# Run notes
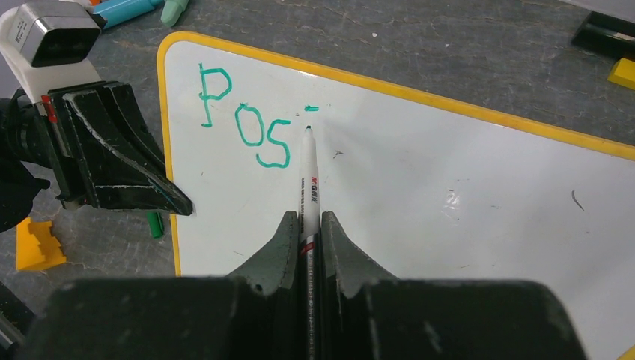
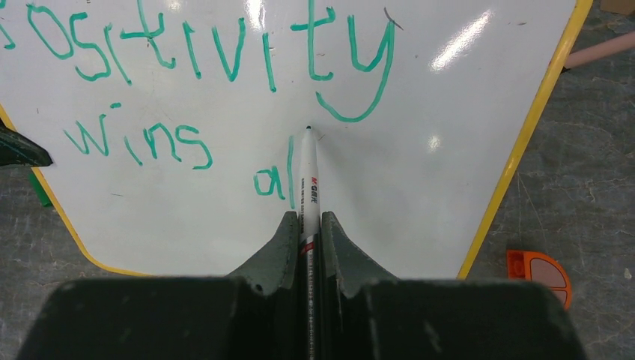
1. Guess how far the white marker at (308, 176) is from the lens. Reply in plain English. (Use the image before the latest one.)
Estimated at 157mm.
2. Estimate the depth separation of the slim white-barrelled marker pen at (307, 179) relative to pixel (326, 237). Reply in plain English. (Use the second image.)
41mm, approximately.
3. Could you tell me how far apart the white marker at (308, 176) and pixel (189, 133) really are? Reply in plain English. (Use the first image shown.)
They're about 128mm apart.
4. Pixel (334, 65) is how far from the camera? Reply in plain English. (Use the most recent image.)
Estimated at 169mm.
